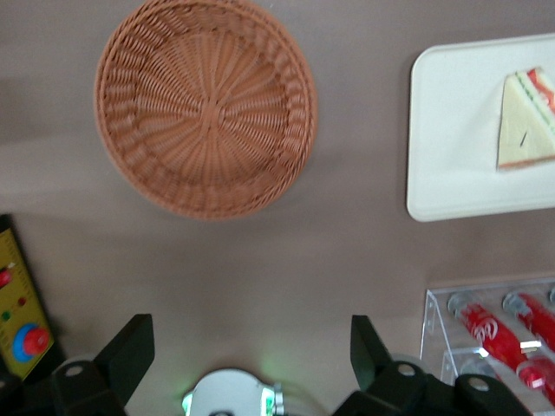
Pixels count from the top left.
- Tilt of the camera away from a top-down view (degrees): 21
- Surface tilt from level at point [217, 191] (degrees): 42
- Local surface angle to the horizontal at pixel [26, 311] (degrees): 88
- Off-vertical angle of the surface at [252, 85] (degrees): 89
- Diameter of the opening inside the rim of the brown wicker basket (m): 0.274
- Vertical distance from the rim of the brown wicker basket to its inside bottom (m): 0.046
